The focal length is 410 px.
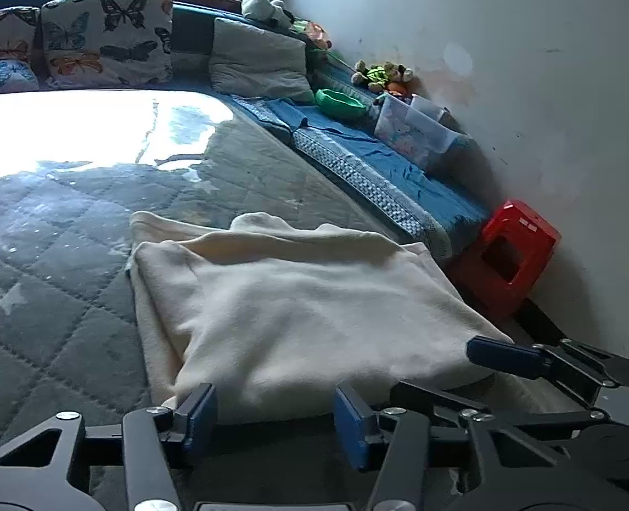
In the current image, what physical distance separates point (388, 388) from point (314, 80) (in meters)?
2.42

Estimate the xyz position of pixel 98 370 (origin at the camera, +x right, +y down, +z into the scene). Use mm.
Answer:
(-110, 58, 183)

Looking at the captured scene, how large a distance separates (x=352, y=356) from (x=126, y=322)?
13.2cm

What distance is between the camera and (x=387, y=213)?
1498 mm

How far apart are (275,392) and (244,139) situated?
1.330ft

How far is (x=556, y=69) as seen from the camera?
1.58 metres

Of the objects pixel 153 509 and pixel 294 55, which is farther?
pixel 294 55

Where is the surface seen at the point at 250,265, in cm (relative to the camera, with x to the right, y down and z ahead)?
(-4.2, 0.7, 26.8)

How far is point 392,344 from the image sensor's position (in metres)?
0.26

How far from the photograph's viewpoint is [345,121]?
2075 millimetres

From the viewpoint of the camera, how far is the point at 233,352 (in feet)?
0.62

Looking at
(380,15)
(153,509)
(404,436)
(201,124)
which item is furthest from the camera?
(380,15)

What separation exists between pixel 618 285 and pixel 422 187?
3.464ft

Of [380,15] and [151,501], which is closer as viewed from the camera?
[151,501]

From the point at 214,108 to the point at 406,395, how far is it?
0.51 m

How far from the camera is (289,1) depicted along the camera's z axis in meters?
2.66

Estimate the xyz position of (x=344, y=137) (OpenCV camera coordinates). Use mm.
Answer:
(143, -543, 1832)

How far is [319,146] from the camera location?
1680mm

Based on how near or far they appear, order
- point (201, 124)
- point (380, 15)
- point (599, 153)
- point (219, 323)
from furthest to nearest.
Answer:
point (380, 15)
point (599, 153)
point (201, 124)
point (219, 323)

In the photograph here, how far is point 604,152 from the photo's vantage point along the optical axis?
58.73 inches

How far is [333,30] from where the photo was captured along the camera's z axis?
2.45 m

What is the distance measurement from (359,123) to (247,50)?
711 mm
